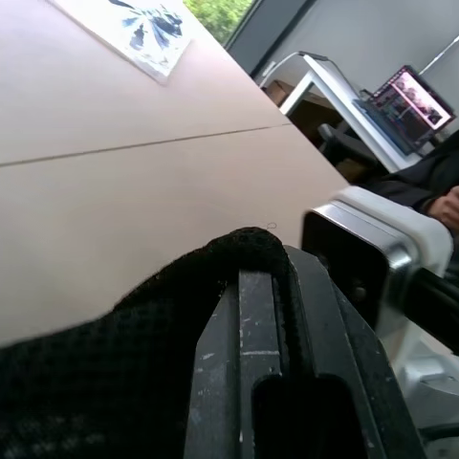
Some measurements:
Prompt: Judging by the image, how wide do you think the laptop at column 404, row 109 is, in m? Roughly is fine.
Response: 0.3 metres.

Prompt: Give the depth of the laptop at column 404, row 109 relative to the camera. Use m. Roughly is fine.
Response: 1.5 metres.

